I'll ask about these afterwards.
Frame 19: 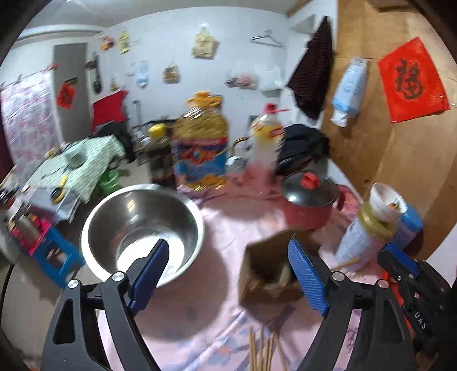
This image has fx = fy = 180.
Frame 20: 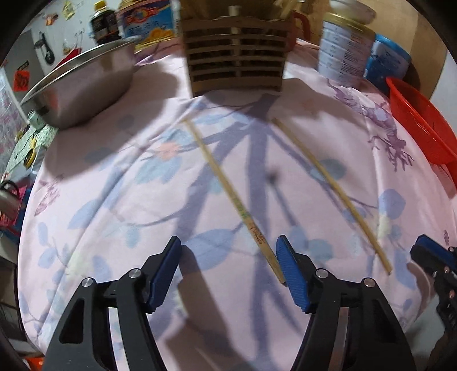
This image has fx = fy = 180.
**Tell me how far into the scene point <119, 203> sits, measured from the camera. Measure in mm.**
140 mm.

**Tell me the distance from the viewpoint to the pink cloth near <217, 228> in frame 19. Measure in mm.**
494 mm.

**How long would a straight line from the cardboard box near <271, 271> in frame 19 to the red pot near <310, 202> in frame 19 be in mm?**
213 mm.

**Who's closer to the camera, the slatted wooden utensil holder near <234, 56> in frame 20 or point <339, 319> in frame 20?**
Point <339, 319> in frame 20.

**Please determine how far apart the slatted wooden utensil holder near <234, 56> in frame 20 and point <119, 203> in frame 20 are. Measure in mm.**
220 mm.

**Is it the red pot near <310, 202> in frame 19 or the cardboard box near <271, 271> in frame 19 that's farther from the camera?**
The red pot.

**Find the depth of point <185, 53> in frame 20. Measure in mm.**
162 mm.

